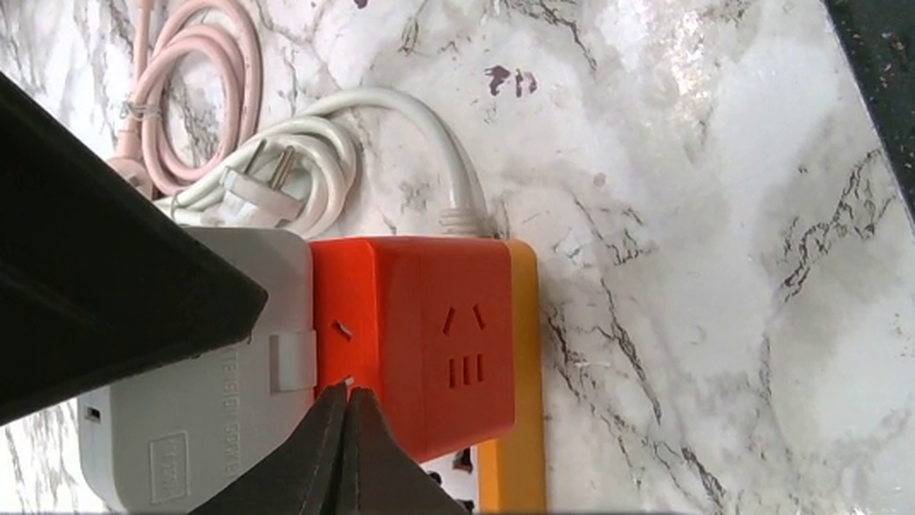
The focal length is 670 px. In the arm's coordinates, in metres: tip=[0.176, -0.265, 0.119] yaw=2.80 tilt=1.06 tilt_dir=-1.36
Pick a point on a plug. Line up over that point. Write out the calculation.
Plug: pixel (411, 310)
Where the gripper would land: (439, 388)
Gap right in the image ≈ -0.003 m
Gap up in the image ≈ 0.020 m
Image right, in the arm's axes = (cos(yaw), sin(yaw)) = (cos(2.80), sin(2.80)) = (-0.942, 0.335)
Image up, in the arm's axes = (-sin(yaw), cos(yaw)) = (-0.335, -0.942)
Move = gap right * image right + gap up * image up = -0.003 * (-0.942, 0.335) + 0.020 * (-0.335, -0.942) = (-0.004, -0.020) m
New position = tip + move = (0.176, -0.265) + (-0.004, -0.020) = (0.172, -0.285) m
Distance to move = sqrt((-0.004)^2 + (-0.020)^2) = 0.02040 m
Lined up before moving (within 0.02 m)? 0.02040 >= 0.02, so no
